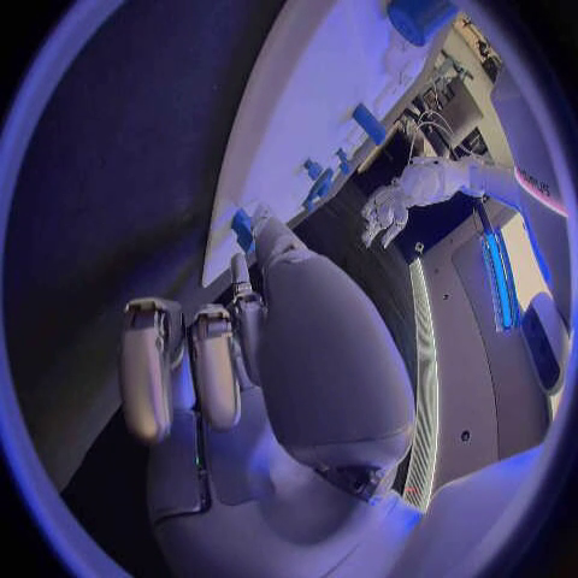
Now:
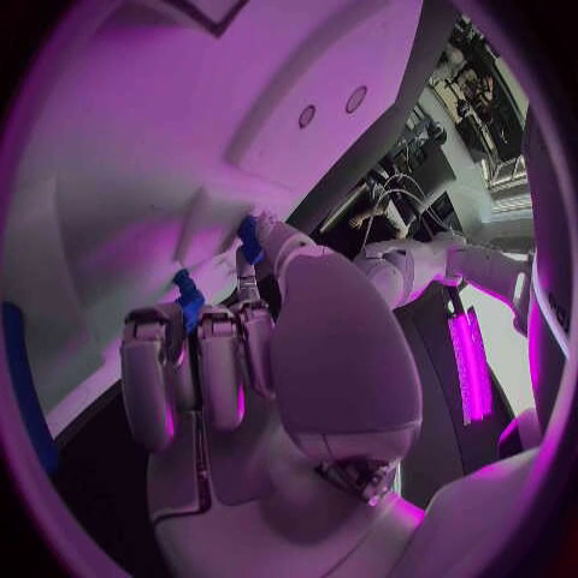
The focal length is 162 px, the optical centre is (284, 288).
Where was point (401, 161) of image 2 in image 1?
[430, 98]
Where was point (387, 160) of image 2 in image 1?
[417, 99]
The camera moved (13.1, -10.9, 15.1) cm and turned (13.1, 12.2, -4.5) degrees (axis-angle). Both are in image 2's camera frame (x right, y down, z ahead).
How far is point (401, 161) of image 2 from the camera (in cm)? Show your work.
Same point in image 1: (430, 98)
Lens distortion: too large to triangulate
Depth ≈ 90.5 cm
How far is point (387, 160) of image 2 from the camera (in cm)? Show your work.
Same point in image 1: (417, 99)
Lens distortion: too large to triangulate
Depth ≈ 49.4 cm
